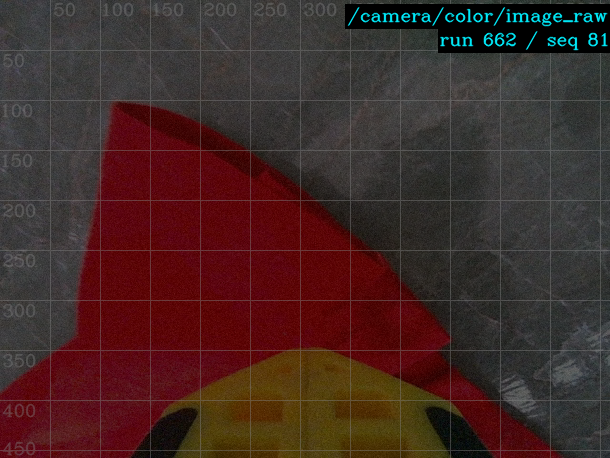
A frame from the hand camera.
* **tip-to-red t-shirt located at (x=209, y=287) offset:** left by 32 millimeters; up by 4 millimeters; forward by 29 millimeters
